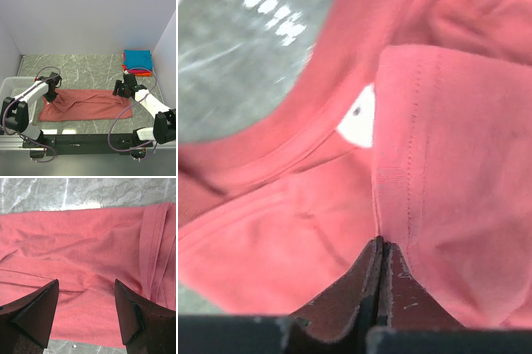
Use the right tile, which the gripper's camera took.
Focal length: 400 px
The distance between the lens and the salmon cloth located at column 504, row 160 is 6.2 inches.
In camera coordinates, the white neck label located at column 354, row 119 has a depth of 7.2 inches.
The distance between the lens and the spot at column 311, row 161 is 7.5 inches.
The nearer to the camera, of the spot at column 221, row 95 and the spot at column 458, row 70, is the spot at column 458, row 70.
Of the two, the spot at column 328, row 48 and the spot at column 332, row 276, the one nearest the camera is the spot at column 328, row 48.
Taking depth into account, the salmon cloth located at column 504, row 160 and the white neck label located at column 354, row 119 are 2.7 inches apart.
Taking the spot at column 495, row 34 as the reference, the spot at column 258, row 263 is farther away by 2.4 inches.
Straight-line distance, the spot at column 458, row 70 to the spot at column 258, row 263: 5.5 inches.
